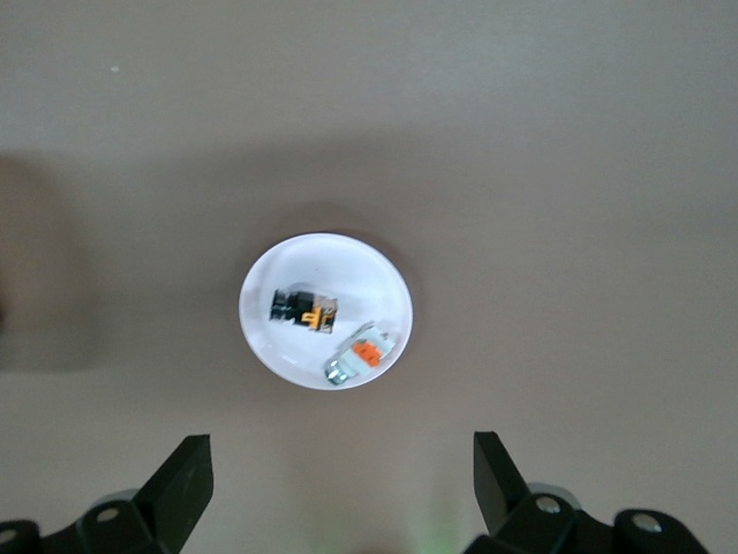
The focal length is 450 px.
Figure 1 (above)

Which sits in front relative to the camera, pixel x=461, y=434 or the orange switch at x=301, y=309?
the orange switch at x=301, y=309
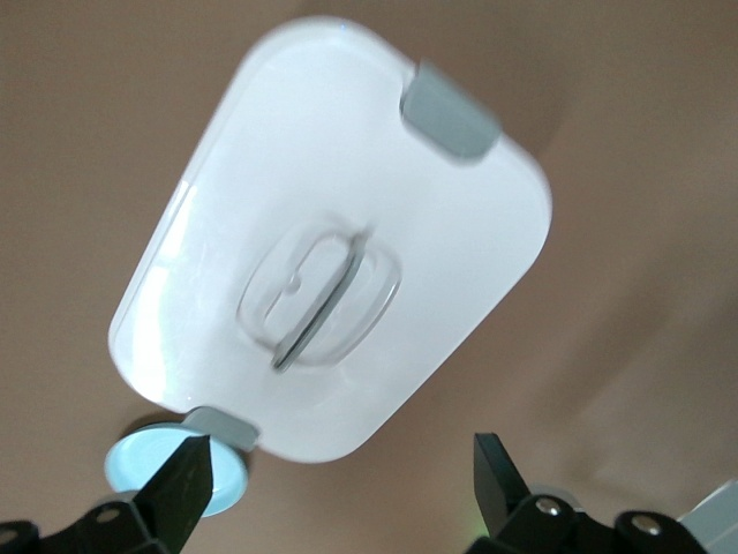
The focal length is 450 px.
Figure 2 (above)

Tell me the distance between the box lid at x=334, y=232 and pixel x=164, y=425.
around 43.1 cm
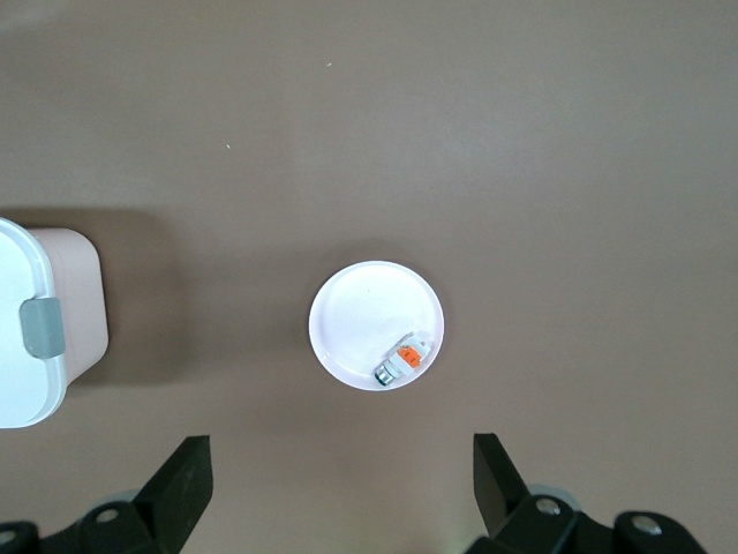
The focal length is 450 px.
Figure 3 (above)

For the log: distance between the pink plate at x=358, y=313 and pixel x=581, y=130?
around 38.0 cm
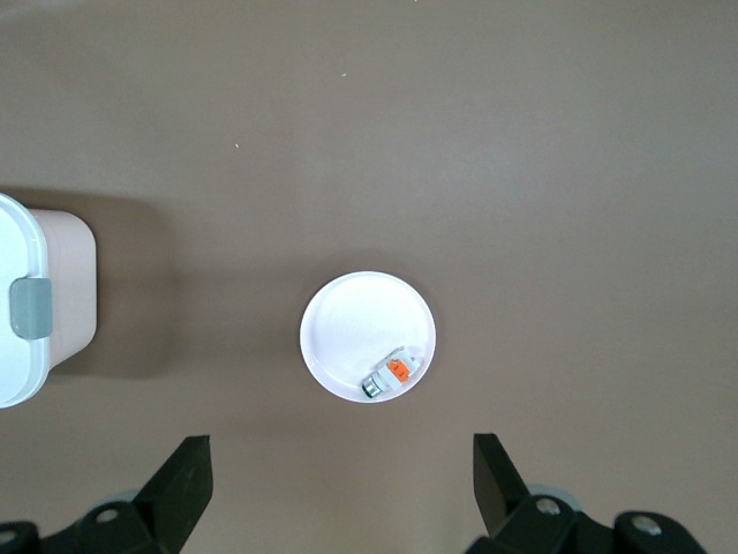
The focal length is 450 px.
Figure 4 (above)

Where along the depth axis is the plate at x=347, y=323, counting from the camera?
around 62.0 cm
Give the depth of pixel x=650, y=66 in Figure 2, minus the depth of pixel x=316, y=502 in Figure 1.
-19.0 cm
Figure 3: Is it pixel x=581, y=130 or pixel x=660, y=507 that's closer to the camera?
pixel x=581, y=130
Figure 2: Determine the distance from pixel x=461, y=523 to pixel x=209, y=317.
around 60.8 cm
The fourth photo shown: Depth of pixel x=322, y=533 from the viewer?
around 67.4 cm
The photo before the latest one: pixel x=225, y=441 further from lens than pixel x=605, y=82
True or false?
true
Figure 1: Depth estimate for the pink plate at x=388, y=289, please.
around 48.0 cm
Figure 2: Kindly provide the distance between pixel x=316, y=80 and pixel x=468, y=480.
around 62.3 cm
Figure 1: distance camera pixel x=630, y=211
around 44.2 cm
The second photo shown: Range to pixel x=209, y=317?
around 33.7 cm
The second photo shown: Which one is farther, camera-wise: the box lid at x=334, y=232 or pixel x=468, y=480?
pixel x=468, y=480
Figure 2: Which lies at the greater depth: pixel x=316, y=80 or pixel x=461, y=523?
pixel x=461, y=523
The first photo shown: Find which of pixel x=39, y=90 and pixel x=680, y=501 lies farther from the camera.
pixel x=680, y=501
